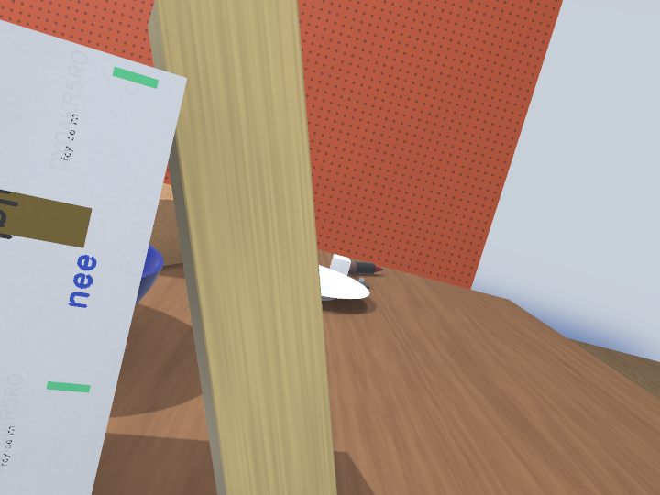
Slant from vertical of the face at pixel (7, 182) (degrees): 0 deg
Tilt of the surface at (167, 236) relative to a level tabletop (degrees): 90 deg
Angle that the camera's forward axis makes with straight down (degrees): 82 deg
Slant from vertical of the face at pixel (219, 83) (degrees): 0 deg
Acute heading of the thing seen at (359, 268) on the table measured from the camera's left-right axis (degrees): 48 deg
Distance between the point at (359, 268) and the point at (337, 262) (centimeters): 5.1 centimeters
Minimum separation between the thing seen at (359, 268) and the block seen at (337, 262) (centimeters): 1.0 centimeters
